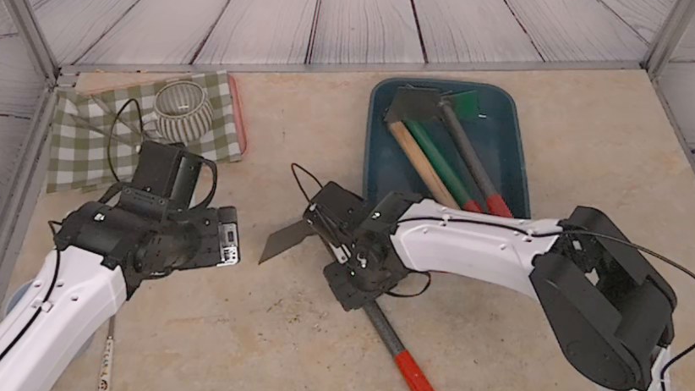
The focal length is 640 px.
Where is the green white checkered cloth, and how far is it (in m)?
(97, 129), 1.126 m
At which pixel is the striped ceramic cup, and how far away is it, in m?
(183, 113), 1.062 m
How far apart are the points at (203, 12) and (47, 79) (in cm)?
35.4
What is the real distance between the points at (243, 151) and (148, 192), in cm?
47.3
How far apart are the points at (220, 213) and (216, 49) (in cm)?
56.5
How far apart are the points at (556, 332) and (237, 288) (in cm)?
53.1
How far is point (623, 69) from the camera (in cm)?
125.4
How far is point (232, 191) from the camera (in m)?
1.059
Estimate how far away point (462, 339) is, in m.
0.894
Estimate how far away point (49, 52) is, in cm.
123.6
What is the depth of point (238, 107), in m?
1.168
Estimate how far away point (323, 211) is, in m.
0.766
